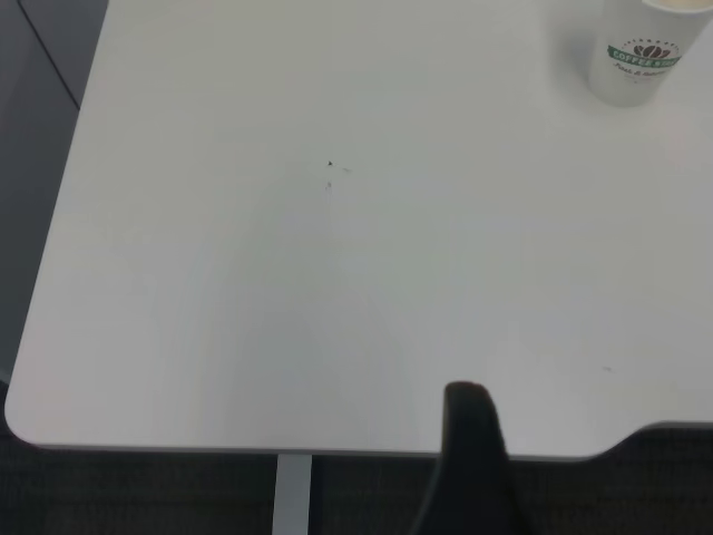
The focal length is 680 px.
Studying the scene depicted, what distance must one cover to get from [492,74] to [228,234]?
278mm

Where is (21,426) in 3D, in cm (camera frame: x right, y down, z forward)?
(-23.7, 10.4, 47.7)

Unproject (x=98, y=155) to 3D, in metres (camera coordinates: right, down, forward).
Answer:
(-0.224, -0.102, 0.582)

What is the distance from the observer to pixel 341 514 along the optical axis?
1163 mm

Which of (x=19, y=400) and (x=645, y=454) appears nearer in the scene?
(x=19, y=400)

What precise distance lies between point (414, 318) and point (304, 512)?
0.753m

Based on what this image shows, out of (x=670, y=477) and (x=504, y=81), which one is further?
(x=670, y=477)

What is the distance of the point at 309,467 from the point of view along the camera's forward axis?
3.868 ft

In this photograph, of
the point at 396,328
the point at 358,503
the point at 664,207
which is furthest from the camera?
the point at 358,503

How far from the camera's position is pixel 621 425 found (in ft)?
1.551

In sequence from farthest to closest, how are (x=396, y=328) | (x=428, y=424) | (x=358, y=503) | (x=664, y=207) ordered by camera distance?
(x=358, y=503)
(x=664, y=207)
(x=396, y=328)
(x=428, y=424)

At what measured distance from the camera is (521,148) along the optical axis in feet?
1.903

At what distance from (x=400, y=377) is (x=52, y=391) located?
0.811 ft

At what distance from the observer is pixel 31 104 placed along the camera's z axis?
903 mm

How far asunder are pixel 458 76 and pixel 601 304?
9.62 inches

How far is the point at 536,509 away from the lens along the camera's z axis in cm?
116.0

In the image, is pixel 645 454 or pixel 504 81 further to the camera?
pixel 645 454

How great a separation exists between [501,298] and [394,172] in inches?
5.54

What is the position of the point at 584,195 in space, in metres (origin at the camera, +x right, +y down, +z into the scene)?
(0.179, -0.065, 0.558)

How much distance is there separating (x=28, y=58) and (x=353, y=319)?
2.121 ft

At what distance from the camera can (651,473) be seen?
46.73 inches

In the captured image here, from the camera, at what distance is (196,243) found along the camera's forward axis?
542mm

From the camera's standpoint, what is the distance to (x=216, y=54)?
63.2 centimetres
